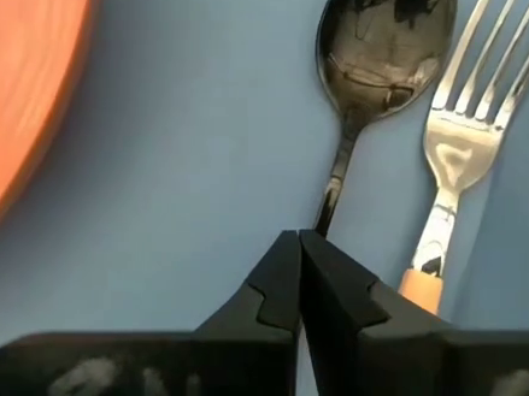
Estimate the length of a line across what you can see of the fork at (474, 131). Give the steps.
Real size ≈ 2.4 cm
Opposite edges: (429, 112), (501, 143)
Size in pixels = √((501 - 429)² + (143 - 112)²) = 78 px
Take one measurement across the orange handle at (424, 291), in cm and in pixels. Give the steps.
Real size ≈ 1.1 cm
Opposite edges: (402, 283), (439, 297)
Size in pixels = √((439 - 402)² + (297 - 283)²) = 40 px
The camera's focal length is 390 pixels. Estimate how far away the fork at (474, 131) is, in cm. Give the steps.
Distance from the camera = focal length · real size / size in pixels = 390 · 2.4 / 78 = 12.0 cm
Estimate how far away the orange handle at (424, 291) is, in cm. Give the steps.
Distance from the camera = focal length · real size / size in pixels = 390 · 1.1 / 40 = 10.7 cm
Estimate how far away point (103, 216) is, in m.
0.125
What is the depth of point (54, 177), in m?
0.126
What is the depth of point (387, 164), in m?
0.122
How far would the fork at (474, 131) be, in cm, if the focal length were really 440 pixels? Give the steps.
Distance from the camera = focal length · real size / size in pixels = 440 · 2.4 / 78 = 13.5 cm
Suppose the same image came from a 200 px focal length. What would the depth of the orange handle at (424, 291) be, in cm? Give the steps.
Distance from the camera = focal length · real size / size in pixels = 200 · 1.1 / 40 = 5.5 cm
